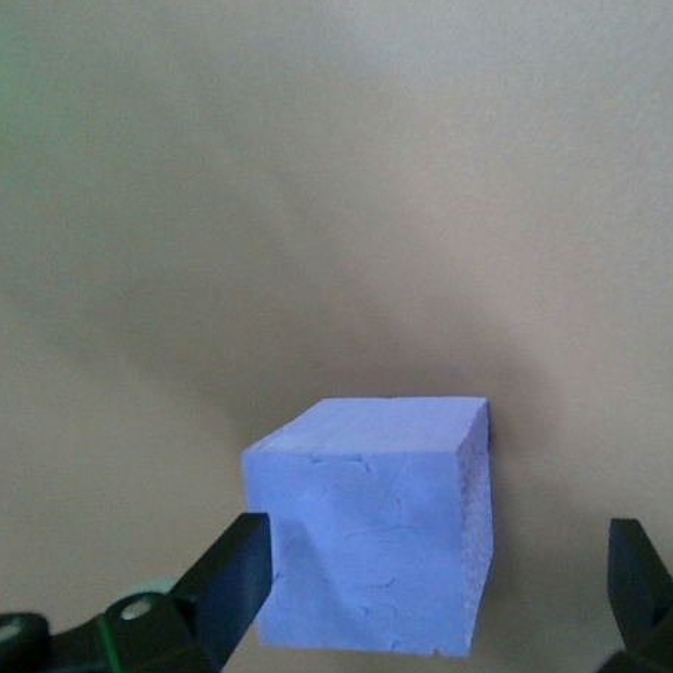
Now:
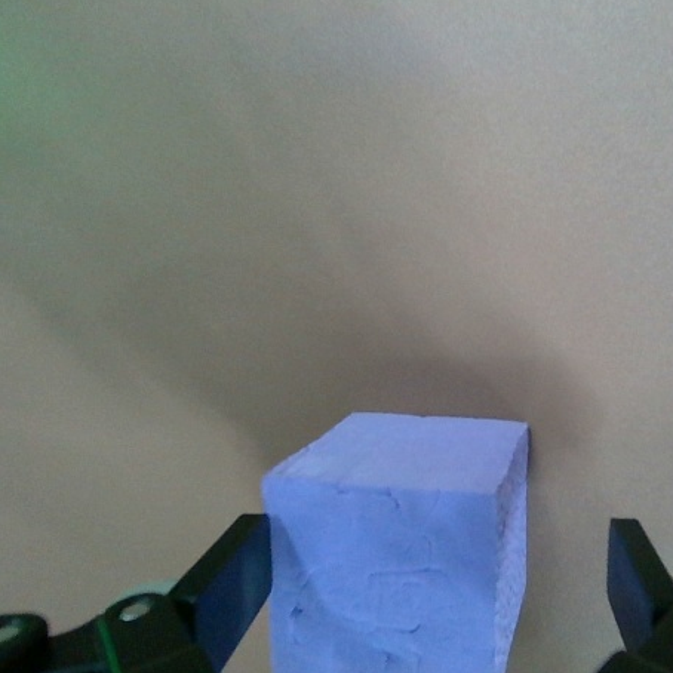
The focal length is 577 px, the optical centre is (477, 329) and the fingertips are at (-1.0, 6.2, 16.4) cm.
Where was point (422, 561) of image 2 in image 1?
[393, 519]
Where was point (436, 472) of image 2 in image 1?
[403, 439]
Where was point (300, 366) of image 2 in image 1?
[275, 360]
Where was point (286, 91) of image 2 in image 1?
[255, 97]
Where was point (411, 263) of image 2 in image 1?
[375, 256]
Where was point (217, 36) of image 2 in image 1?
[187, 45]
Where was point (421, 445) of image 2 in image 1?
[389, 420]
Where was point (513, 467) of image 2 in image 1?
[473, 433]
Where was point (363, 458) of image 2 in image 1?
[335, 433]
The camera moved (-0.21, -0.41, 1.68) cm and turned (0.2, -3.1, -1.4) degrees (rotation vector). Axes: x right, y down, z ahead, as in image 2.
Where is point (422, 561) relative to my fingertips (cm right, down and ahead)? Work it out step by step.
In image 1: (393, 519)
Lens distortion: small
Without the rotation = (393, 519) rotated by (-0.2, 3.1, 1.4) degrees = (420, 518)
Shift in y = 518 − 561 = -43 px
Pixels from centre = 518 − 329 = 189 px
Depth = (focal length × move down − pixels from centre × move ahead) / shift = (577 × (-0.41) − 189 × 1.68) / (-43) = (-236.57 − 317.52) / (-43) = -554.09 / (-43) = 12.9 cm
Right of the camera = (x − centre x) × depth / focal length = (422 − 477) × 12.9 / 577 = -1.2 cm
Down from the camera = (y − centre y) × depth / focal length = (561 − 329) × 12.9 / 577 = 5.2 cm
From the fingertips = (right, down, depth) − fingertips = (-1.2, 5.2, 12.9) − (-1.0, 6.2, 16.4) = (-0.2, -1.0, -3.5) cm
Between the fingers? maybe
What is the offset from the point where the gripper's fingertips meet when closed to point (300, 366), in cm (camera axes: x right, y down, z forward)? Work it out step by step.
In image 1: (275, 360)
Lens distortion: small
Without the rotation = (275, 360) rotated by (-0.2, 3.1, 1.4) degrees = (309, 357)
Shift in x = 309 − 300 = 9 px, too small to triangulate
Estimated depth ≈ 19.6 cm
Right of the camera = (x − centre x) × depth / focal length = (300 − 477) × 19.6 / 577 = -6.0 cm
Down from the camera = (y − centre y) × depth / focal length = (366 − 329) × 19.6 / 577 = 1.3 cm
From the fingertips = (right, down, depth) − fingertips = (-6.0, 1.3, 19.6) − (-1.0, 6.2, 16.4) = (-5.0, -4.9, 3.2) cm
Between the fingers? no
